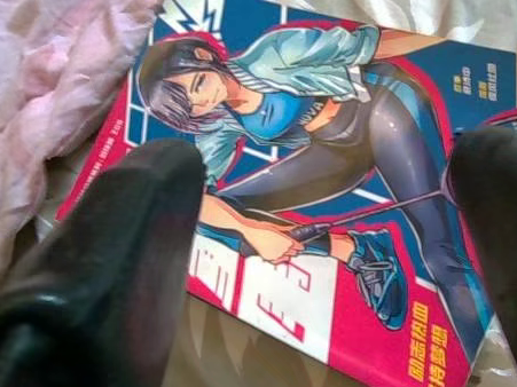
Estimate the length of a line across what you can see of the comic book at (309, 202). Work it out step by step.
Physical size ≈ 14.7 cm
Edge pixels: (250, 323), (394, 30)
Apparent size = √((394 - 250)² + (323 - 30)²) = 326 px
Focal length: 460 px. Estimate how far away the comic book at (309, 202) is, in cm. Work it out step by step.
Depth = focal length · physical size / apparent size = 460 · 14.7 / 326 = 20.7 cm
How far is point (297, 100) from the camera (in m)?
0.219
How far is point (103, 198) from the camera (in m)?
0.064
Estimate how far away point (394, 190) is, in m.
0.196
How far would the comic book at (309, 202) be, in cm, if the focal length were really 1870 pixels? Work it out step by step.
Depth = focal length · physical size / apparent size = 1870 · 14.7 / 326 = 84.3 cm
